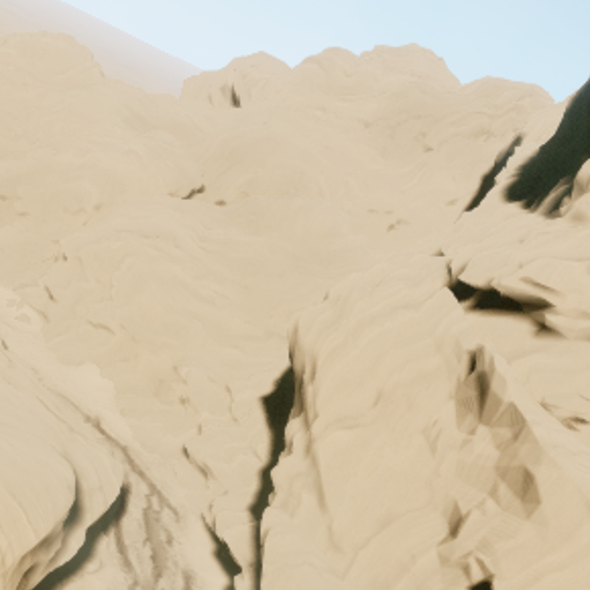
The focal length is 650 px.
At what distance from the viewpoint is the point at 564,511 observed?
54.2 ft

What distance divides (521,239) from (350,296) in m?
6.23

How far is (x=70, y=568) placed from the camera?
26300 millimetres

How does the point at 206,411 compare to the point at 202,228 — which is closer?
the point at 206,411

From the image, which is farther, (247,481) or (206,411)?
(206,411)

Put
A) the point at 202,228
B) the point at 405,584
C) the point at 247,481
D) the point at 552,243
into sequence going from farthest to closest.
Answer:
the point at 202,228
the point at 247,481
the point at 552,243
the point at 405,584

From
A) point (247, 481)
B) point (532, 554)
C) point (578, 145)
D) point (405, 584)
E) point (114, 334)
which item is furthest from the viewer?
point (114, 334)

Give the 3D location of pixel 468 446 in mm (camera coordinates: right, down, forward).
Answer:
(5287, 4771, 20133)

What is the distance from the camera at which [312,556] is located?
2211 cm

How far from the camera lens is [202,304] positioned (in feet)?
135

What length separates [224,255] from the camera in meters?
43.5

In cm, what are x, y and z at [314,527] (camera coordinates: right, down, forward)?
(68, 861, 2302)

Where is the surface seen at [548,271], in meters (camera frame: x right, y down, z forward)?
(7.73, -0.52, 21.43)

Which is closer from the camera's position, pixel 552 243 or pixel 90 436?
pixel 552 243

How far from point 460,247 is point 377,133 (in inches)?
1259

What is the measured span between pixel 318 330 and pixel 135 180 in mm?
26166

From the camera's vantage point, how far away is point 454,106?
5762cm

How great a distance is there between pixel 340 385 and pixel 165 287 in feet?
65.3

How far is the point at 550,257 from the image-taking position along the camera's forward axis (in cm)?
2184

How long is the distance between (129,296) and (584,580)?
30987 mm

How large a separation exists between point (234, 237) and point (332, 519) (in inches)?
1007

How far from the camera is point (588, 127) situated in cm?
2714

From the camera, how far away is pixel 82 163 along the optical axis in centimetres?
4660
